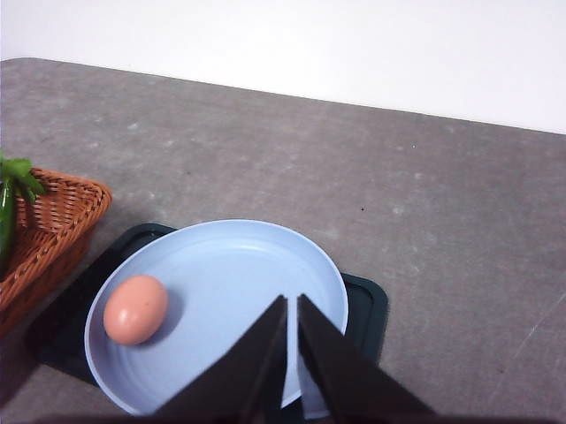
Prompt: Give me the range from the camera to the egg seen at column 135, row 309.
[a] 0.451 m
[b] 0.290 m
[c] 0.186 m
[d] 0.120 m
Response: [b] 0.290 m

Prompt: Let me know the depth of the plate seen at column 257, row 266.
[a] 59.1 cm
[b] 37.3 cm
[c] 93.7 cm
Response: [b] 37.3 cm

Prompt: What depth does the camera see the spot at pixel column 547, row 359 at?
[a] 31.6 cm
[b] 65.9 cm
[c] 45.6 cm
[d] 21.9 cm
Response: [a] 31.6 cm

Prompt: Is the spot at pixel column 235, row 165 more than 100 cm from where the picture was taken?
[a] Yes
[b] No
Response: [b] No

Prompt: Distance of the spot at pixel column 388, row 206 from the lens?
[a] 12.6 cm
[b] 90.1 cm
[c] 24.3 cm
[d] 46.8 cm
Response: [d] 46.8 cm

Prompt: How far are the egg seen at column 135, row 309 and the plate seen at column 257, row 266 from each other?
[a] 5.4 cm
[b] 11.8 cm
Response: [b] 11.8 cm

